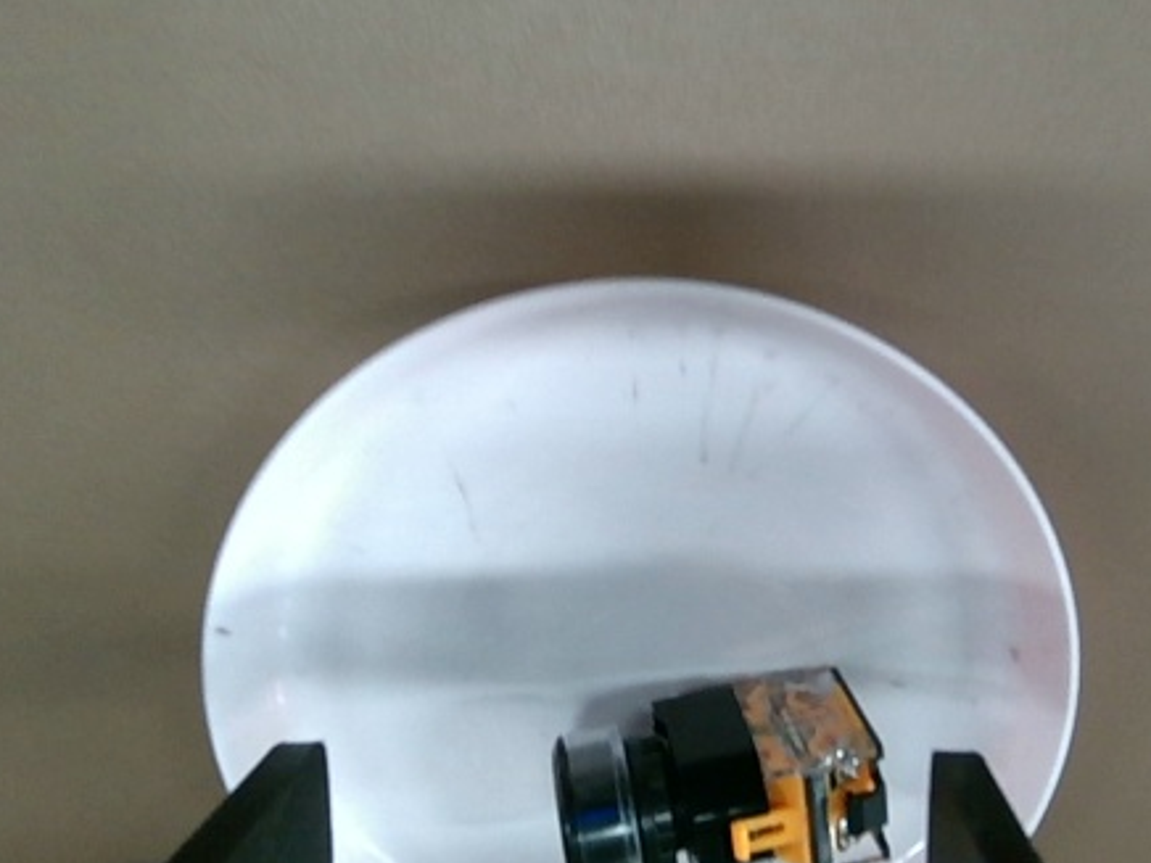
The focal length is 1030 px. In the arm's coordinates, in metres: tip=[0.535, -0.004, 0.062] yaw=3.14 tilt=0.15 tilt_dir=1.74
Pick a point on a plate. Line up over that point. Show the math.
Plate: at (597, 497)
Where the gripper would land: (647, 592)
Gap right in the picture ≈ -0.010 m
Gap up in the picture ≈ 0.024 m
Picture right, in the arm's axes = (cos(yaw), sin(yaw)) = (cos(3.14), sin(3.14)) = (-1.000, 0.002)
Picture up, in the arm's axes = (-sin(yaw), cos(yaw)) = (-0.002, -1.000)
Move = gap right × picture right + gap up × picture up = -0.010 × (-1.000, 0.002) + 0.024 × (-0.002, -1.000) = (0.010, -0.024) m
New position = tip + move = (0.535, -0.004) + (0.010, -0.024) = (0.545, -0.028) m
Distance to move = √(0.010² + (-0.024)²) = 0.026 m
Lined up before the move (within 0.02 m)? 0.026 ≥ 0.02, so no
